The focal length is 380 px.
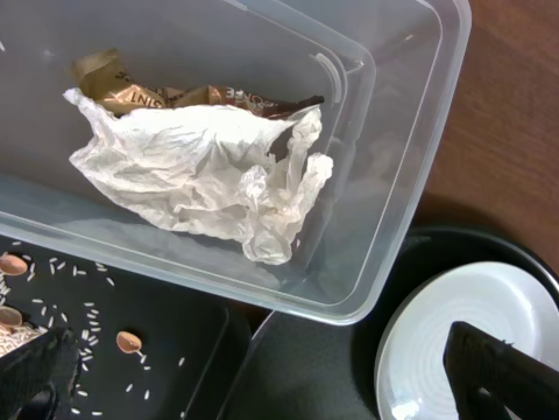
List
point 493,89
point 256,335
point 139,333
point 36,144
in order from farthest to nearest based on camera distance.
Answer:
point 493,89 > point 256,335 > point 139,333 > point 36,144

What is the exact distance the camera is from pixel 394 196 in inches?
8.07

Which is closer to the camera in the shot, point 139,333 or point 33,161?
point 33,161

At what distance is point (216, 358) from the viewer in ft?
0.937

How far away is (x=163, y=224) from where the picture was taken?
0.241 metres

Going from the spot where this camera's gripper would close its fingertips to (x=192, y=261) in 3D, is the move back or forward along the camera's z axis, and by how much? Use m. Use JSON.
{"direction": "forward", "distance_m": 0.144}

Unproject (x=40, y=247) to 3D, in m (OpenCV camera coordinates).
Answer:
(-0.161, 0.025, 0.246)

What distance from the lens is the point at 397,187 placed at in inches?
8.06

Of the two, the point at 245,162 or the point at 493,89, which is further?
the point at 493,89

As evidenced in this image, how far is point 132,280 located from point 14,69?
6.22 inches

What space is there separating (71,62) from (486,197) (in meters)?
0.347

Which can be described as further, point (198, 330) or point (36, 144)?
point (198, 330)

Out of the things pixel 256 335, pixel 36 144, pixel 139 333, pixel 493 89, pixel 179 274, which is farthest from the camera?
pixel 493 89

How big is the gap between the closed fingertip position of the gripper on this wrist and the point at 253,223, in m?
0.154

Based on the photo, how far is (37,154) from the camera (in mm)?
243

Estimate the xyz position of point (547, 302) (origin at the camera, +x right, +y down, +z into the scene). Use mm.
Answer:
(239, 83, 343)

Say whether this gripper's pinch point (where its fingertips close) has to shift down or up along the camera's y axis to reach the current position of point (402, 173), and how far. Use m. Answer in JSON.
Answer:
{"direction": "up", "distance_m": 0.054}

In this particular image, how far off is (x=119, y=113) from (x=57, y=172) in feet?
0.226

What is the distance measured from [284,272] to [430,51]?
0.559 ft

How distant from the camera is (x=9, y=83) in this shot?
0.235m

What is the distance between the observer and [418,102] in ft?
0.683

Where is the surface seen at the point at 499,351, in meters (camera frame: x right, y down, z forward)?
(0.044, 0.029, 0.077)

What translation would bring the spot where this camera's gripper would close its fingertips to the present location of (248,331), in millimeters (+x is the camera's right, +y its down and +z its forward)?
(-19, 60, 195)

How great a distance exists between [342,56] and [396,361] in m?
0.252

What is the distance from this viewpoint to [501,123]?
34.0cm

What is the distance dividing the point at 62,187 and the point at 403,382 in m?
0.312

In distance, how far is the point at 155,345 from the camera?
0.273 meters
